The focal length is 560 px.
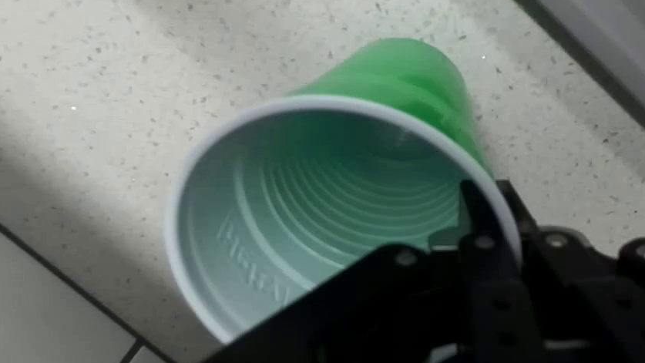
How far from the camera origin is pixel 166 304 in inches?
14.39

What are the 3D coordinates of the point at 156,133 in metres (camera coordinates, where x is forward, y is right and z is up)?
(0.304, -0.085, 0.025)

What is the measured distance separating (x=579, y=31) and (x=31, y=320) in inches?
12.95

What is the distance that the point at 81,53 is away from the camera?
11.49 inches

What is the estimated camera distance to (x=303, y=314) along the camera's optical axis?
4.07 inches

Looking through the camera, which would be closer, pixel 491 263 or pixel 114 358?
pixel 491 263

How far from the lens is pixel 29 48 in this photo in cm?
29.8

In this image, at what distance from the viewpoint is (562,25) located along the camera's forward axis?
0.680 ft

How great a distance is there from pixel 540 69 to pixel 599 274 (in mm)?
149

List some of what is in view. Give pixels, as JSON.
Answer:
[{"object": "green cup", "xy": [396, 72]}]

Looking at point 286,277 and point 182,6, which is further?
point 182,6

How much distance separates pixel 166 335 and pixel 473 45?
0.269 m

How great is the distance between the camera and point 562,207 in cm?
26.3

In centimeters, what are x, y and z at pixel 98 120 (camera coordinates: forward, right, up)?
(30.9, -11.7, 3.2)

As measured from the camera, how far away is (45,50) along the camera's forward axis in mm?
296

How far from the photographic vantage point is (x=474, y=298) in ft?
0.313

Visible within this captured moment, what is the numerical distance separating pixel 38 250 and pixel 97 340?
6.6cm

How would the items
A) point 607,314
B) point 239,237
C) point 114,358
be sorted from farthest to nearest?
point 114,358 → point 239,237 → point 607,314
